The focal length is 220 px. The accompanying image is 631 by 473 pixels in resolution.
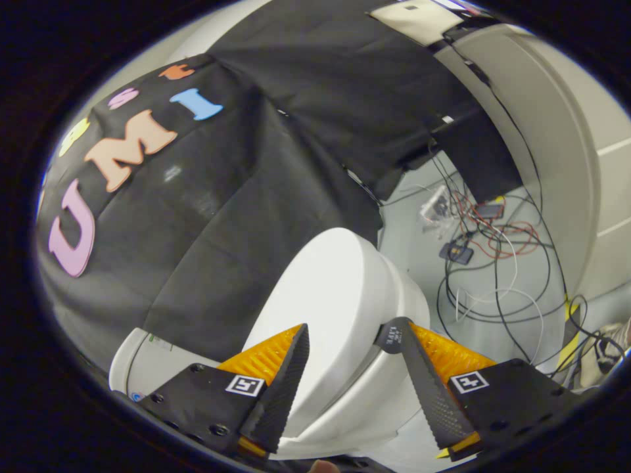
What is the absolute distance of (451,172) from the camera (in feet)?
2.583

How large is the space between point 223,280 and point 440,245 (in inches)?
28.58

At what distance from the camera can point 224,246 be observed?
0.681 meters

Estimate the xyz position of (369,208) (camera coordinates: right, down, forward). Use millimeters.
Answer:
(269, -165, 1064)

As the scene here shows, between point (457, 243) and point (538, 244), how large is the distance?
0.877ft

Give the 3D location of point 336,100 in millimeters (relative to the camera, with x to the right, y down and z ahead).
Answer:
(64, -787, 880)

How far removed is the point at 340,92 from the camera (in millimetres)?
834

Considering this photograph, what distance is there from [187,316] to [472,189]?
998mm

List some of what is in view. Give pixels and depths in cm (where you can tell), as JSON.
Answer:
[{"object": "toilet lid", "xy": [333, 302]}, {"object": "pale curved wall panel", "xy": [557, 151]}, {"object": "white tank", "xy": [142, 361]}, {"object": "floor", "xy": [405, 249], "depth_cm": 77.4}, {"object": "black cloth wall", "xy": [228, 196], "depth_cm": 73.7}]

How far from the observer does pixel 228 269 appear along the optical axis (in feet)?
2.183

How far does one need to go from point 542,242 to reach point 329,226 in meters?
0.783

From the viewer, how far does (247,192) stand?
784 mm

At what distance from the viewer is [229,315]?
617mm

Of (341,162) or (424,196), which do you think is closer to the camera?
(424,196)

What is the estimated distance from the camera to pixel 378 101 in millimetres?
825

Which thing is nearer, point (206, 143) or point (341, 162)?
point (206, 143)

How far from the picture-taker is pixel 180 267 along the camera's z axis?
575 millimetres

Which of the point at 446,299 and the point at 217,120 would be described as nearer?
the point at 446,299
